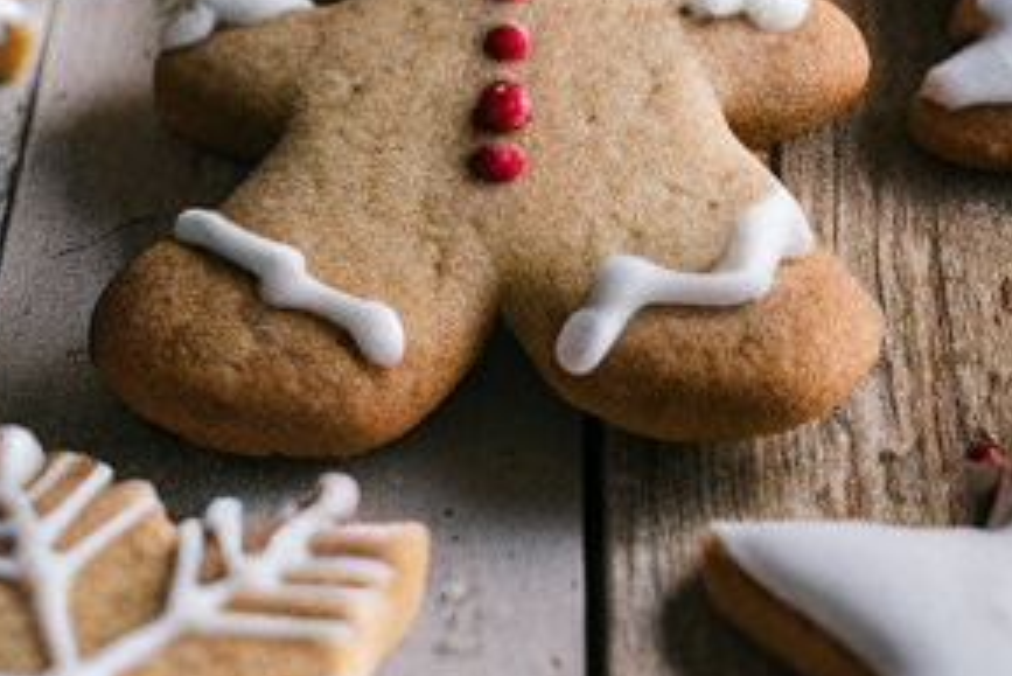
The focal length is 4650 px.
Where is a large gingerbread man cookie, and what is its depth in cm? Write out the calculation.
Pixel: (498, 152)
Endpoints: (96, 309), (849, 29)
Size in pixels = √((849 - 96)² + (309 - 29)²) = 803 px
Physical size ≈ 8.6 cm
Depth = focal length × physical size / size in pixels = 4650 × 8.6 / 803 = 49.8 cm
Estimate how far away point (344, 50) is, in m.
0.517
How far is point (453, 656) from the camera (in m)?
0.459
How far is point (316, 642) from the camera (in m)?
0.451
